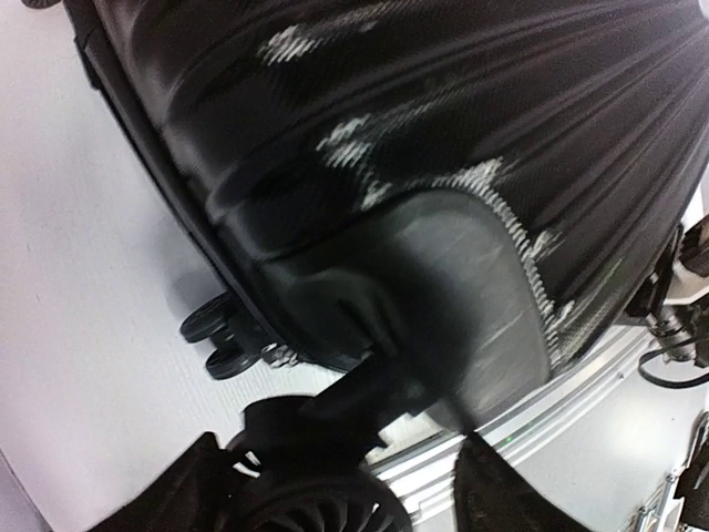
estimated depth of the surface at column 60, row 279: 23.3 centimetres
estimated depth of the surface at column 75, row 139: 22.9 centimetres
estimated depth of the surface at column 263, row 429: 8.0 centimetres
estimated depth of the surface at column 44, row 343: 23.0 centimetres
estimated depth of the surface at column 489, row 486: 6.5 centimetres
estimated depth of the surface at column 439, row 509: 33.1 centimetres
